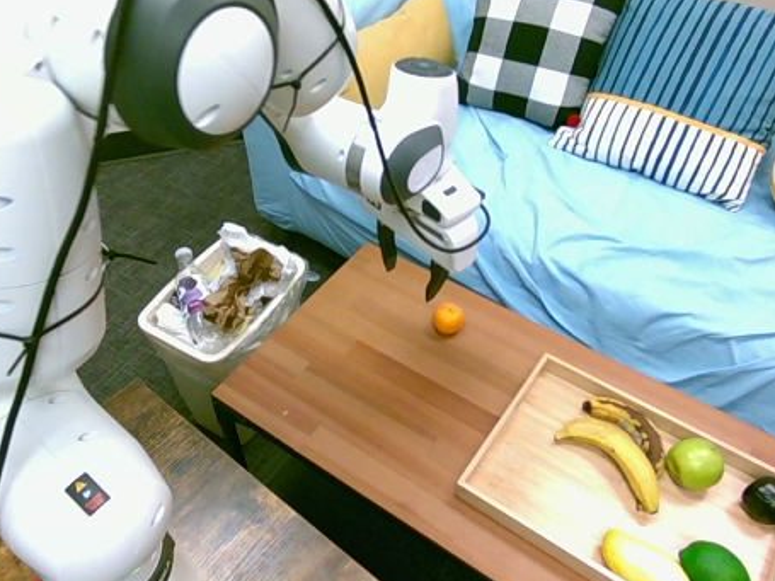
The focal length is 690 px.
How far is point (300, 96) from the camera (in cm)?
53.5
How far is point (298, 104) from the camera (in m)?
0.54
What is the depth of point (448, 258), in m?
0.89
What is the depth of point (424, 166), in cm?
76.2
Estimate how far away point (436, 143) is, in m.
0.76
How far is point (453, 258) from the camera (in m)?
0.88
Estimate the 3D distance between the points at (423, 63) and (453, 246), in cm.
22.3
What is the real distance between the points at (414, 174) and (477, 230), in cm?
16.0
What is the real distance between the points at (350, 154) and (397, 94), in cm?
8.5
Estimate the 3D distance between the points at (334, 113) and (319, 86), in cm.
23.6
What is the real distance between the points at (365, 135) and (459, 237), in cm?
19.3
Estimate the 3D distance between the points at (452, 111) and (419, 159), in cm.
9.2
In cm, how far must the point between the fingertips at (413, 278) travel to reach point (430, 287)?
5.4
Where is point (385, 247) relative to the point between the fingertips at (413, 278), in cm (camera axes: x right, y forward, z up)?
-4.1, -0.5, 4.6
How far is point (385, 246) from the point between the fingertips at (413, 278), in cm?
6.4
